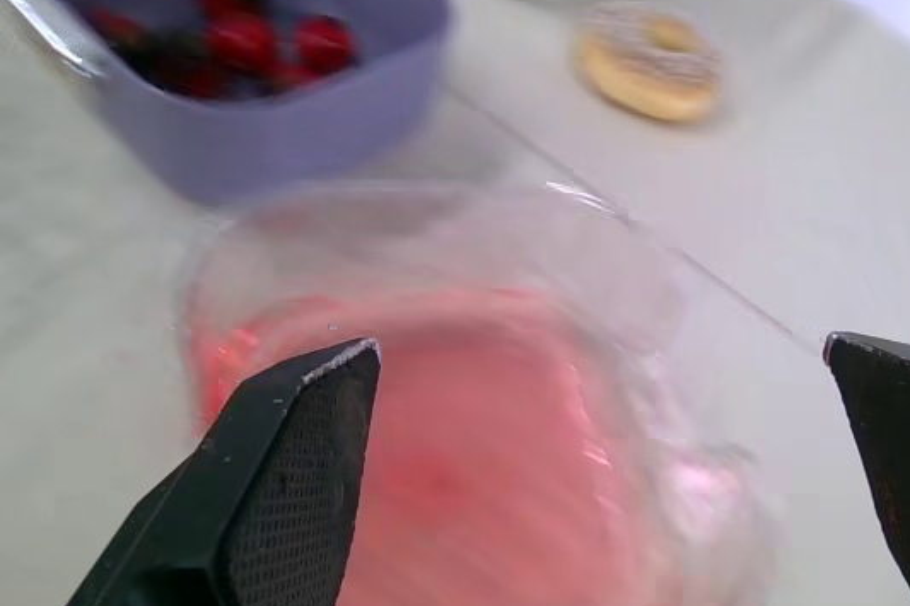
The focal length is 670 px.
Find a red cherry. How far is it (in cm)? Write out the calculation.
Location: (325, 46)
Opposite edges: (297, 50), (350, 37)
Size in pixels = √((350 − 297)² + (50 − 37)²) = 55 px
Actual size ≈ 2.7 cm
Distance from the camera = focal length × actual size / size in pixels = 670 × 2.7 / 55 = 32.9 cm
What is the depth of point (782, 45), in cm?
48.7
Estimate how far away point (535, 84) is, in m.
0.380
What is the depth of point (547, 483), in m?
0.236
